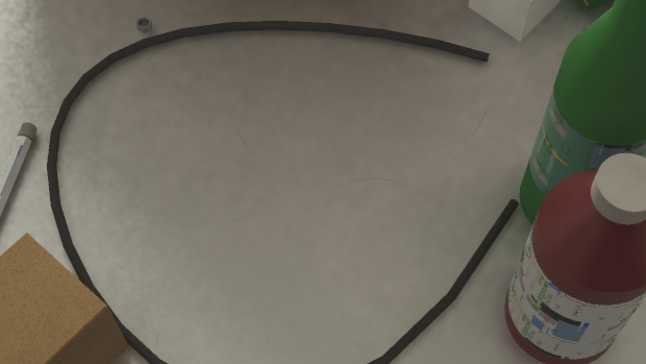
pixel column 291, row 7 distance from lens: 28.0 inches.
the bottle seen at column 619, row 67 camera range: 19.0 inches.
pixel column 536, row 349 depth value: 22.7 inches.
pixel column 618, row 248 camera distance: 18.7 inches.
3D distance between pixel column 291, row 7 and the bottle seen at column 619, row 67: 11.3 inches.
